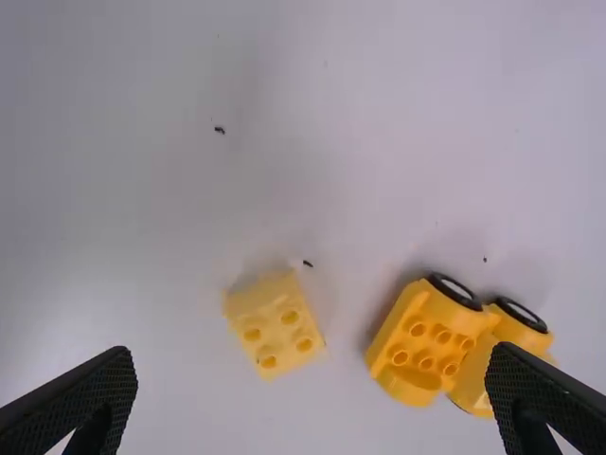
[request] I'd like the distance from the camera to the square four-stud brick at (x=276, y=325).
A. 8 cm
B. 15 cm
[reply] B
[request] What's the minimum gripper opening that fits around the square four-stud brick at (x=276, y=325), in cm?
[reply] 3 cm.
